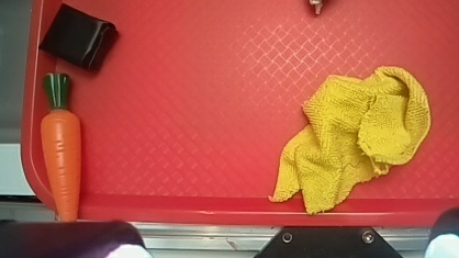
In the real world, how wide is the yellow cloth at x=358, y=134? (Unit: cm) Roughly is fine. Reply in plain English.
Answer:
The breadth of the yellow cloth at x=358, y=134 is about 8 cm.
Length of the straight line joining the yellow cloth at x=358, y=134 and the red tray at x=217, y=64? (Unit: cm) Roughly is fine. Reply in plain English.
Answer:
As the crow flies, the yellow cloth at x=358, y=134 to the red tray at x=217, y=64 is 12 cm.
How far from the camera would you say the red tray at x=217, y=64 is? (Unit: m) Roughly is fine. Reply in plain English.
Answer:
The distance from the camera to the red tray at x=217, y=64 is 0.29 m.
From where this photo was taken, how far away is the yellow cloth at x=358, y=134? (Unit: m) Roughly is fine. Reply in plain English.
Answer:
The yellow cloth at x=358, y=134 is at a depth of 0.26 m.
